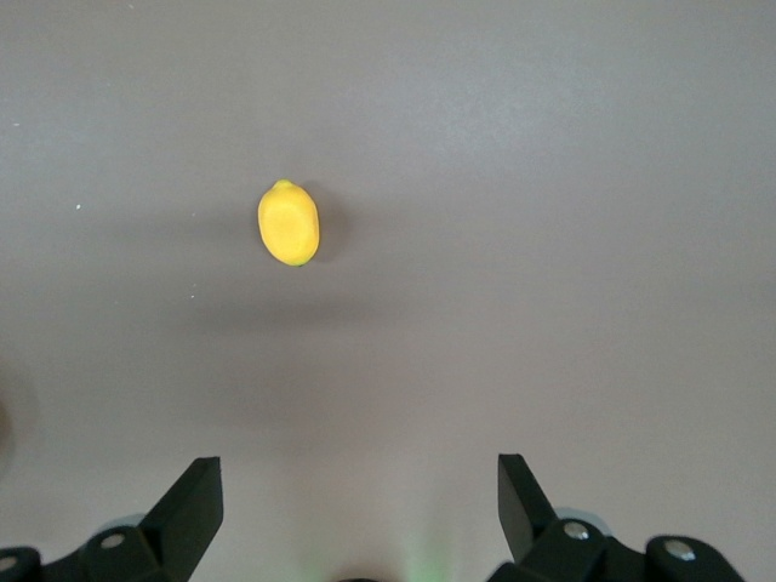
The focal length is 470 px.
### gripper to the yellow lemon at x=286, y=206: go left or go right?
Left.

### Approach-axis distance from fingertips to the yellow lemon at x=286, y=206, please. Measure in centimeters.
32.3 centimeters.

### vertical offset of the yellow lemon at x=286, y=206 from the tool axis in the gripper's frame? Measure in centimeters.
Up: 11.0 centimeters.

